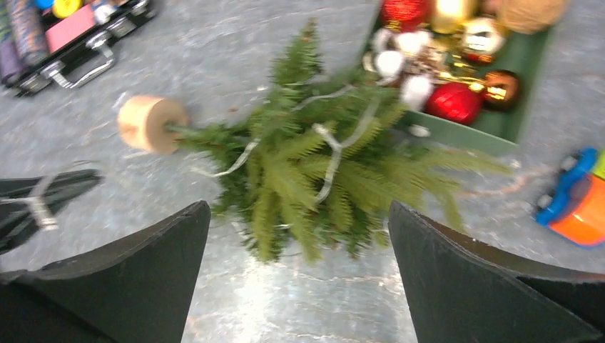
Of the right or left border of the picture, which does the gold ball @ (x=456, y=14) sit away from? Answer: left
Which side should I shove the gold ball @ (x=456, y=14) from, right or left, so it slides out of the frame across the closer side edge? Answer: left
